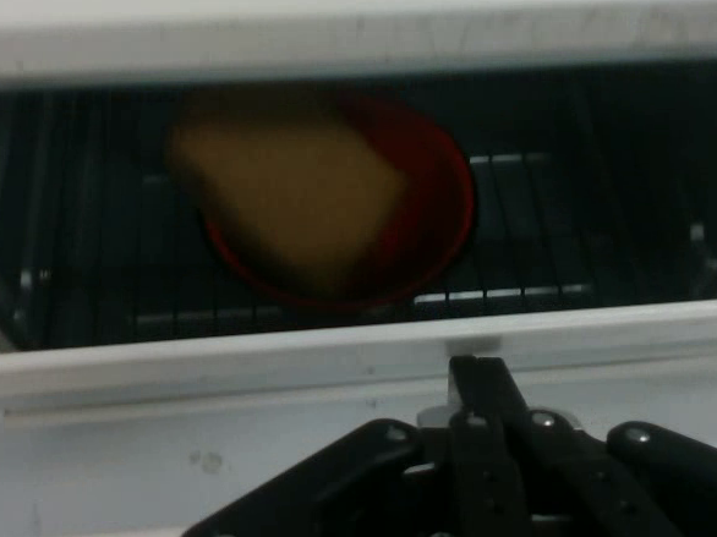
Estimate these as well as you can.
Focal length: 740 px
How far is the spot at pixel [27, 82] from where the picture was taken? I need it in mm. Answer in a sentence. The range from the camera to the spot at pixel [27, 82] is 188 mm.
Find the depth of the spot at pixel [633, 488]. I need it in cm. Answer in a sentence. The spot at pixel [633, 488] is at a depth of 11.0 cm.
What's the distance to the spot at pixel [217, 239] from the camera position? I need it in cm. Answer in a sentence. Looking through the camera, the spot at pixel [217, 239] is about 37.3 cm away.
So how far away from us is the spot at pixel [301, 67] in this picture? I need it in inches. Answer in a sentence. The z-distance from the camera to the spot at pixel [301, 67] is 7.4 in.
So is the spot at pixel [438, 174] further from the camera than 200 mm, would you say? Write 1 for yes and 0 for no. 1
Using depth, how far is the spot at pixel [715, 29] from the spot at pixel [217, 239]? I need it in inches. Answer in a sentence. The actual distance between the spot at pixel [715, 29] and the spot at pixel [217, 239] is close to 9.8 in.
